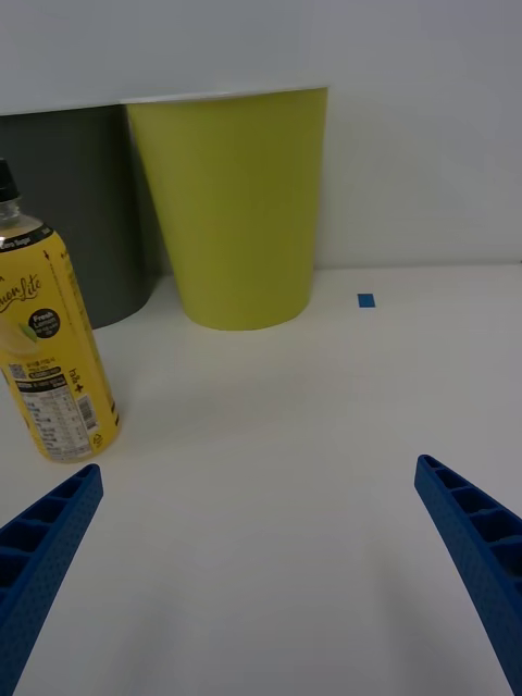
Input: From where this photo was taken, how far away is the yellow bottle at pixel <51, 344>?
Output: 26.7 cm
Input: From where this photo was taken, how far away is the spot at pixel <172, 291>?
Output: 58.2 cm
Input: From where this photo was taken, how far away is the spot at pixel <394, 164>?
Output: 53.4 cm
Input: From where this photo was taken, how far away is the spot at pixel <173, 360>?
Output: 43.2 cm
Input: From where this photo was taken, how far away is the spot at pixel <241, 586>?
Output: 23.1 cm
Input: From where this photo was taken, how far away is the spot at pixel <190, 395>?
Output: 38.1 cm
